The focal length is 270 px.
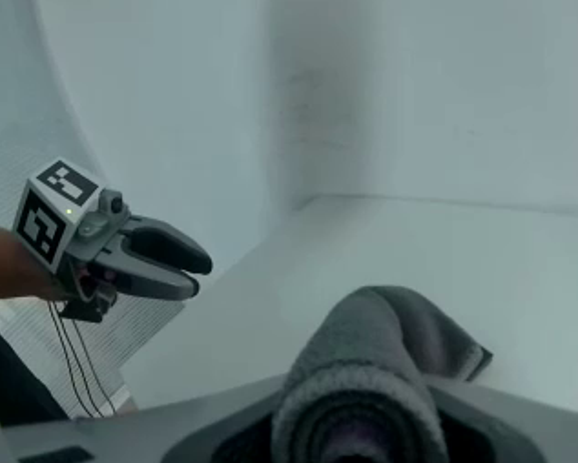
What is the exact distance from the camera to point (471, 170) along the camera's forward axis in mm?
426

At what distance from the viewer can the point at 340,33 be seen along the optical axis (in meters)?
0.460

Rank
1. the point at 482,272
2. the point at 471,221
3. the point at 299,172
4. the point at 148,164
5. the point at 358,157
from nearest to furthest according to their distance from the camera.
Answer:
the point at 482,272 → the point at 471,221 → the point at 358,157 → the point at 299,172 → the point at 148,164

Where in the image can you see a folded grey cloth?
(363, 403)

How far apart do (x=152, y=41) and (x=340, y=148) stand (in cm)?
82.9

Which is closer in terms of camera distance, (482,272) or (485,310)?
(485,310)

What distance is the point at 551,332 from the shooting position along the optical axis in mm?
205

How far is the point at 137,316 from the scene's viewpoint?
1.614 meters

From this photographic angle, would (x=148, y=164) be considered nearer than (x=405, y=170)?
No

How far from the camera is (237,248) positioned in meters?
1.330

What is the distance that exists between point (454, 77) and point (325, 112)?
0.291 m

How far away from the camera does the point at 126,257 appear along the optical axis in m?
0.265

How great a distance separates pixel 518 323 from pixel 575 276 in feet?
0.399

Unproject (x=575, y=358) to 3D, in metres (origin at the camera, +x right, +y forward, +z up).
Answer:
(0.284, 0.169, -0.134)

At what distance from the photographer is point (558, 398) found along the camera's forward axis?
0.502ft

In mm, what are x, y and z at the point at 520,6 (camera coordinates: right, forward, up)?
(299, 233, 328)

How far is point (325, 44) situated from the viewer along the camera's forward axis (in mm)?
493

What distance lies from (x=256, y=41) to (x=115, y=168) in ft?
3.204
